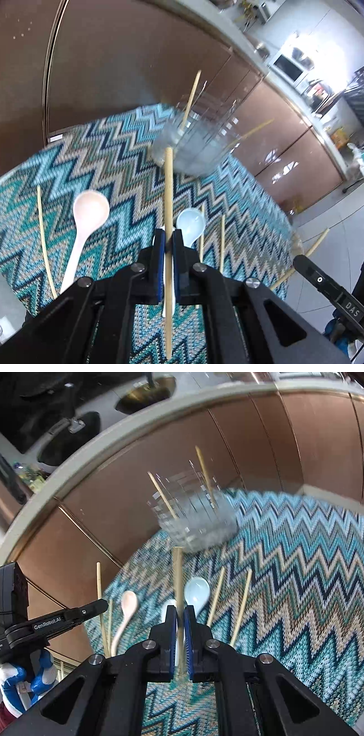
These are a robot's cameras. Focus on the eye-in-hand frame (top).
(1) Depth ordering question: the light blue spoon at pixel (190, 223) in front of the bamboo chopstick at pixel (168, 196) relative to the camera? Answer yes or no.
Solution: No
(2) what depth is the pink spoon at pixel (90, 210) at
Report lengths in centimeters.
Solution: ~19.9 centimeters
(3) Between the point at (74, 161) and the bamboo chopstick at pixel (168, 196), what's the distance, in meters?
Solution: ~0.207 meters
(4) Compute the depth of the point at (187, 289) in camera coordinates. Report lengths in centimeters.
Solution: ~6.9 centimeters
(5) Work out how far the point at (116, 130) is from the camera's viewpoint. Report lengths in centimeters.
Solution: ~32.8 centimeters
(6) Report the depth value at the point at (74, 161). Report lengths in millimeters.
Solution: ~241 millimeters
